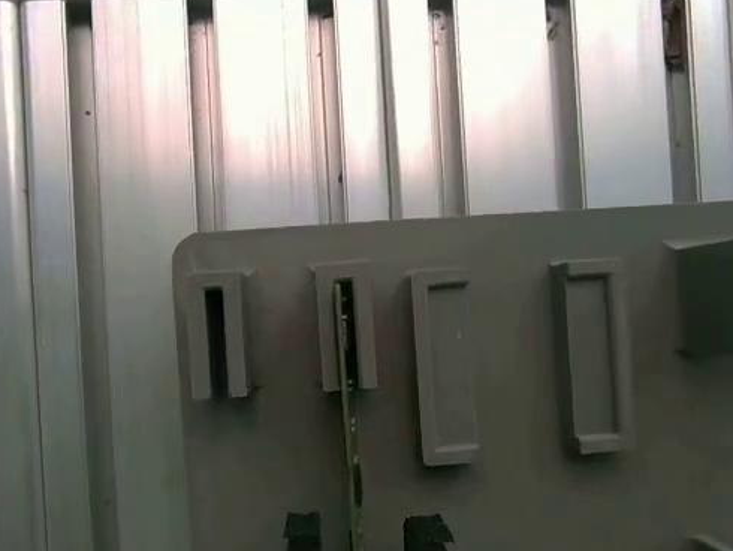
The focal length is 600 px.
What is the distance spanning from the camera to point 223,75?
196mm

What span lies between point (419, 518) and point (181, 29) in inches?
6.62

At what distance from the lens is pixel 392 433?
7.26 inches

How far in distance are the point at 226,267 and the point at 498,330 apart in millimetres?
88

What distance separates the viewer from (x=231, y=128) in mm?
195

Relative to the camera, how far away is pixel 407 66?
0.664 feet

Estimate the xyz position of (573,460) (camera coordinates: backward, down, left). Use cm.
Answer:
(-19.0, 5.9, -6.6)

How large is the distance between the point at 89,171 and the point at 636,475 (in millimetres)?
204

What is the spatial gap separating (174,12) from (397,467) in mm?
165

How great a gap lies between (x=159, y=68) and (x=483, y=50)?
108 mm

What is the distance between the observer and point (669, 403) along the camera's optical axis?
0.20m

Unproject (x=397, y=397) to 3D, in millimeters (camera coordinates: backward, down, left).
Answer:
(-185, 38, -9)

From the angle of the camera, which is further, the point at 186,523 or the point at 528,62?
the point at 528,62

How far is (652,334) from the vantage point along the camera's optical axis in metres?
0.20

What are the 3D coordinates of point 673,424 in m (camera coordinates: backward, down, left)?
(-0.195, 0.048, -0.099)

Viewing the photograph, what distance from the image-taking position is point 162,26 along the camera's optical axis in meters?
0.20

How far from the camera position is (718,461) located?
195 millimetres

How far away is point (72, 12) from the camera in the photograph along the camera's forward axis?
0.643ft

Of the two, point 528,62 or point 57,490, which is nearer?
point 57,490

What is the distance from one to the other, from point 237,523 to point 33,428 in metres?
0.07
